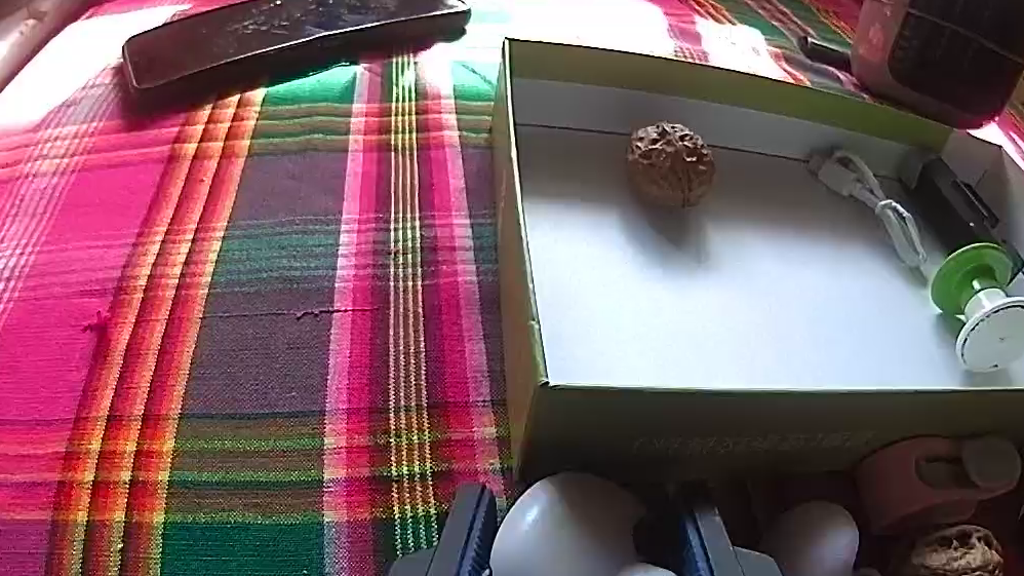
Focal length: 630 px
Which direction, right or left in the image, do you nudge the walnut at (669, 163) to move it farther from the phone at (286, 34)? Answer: Right
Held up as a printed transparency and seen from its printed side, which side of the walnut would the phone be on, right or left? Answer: Left
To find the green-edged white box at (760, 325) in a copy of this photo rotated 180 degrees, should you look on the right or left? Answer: Left
